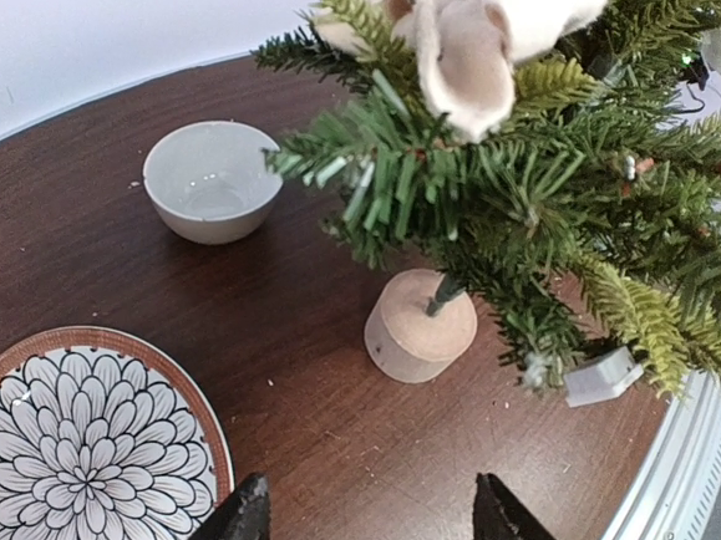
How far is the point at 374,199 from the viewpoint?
0.087 m

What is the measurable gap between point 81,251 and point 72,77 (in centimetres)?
26.7

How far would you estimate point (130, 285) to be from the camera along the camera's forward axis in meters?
0.307

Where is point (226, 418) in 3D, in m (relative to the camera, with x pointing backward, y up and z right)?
(-0.271, -0.104, -0.095)

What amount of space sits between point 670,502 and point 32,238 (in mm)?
668

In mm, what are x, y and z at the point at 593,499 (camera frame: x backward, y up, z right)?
(-291, -201, 204)

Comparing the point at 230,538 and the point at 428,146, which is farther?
the point at 428,146

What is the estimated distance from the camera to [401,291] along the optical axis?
0.308 metres

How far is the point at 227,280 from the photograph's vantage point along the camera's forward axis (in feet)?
1.089

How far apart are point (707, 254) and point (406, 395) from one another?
265 mm

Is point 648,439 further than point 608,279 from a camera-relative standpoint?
Yes

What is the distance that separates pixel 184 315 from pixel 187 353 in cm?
3.2

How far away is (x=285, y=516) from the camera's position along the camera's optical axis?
24.3cm

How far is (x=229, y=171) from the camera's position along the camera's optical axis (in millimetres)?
360

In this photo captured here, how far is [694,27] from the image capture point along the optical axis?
94 mm

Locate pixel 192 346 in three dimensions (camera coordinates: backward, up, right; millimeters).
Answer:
(-294, -57, -126)

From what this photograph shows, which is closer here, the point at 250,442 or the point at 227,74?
the point at 250,442

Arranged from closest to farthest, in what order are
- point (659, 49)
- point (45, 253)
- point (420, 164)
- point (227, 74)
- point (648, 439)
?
point (420, 164) → point (659, 49) → point (45, 253) → point (648, 439) → point (227, 74)

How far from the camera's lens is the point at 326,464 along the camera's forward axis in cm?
27.0

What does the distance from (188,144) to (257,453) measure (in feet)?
0.848

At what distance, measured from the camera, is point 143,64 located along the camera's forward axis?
1.505 feet

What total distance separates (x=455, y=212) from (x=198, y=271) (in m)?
0.284

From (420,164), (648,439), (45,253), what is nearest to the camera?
(420,164)
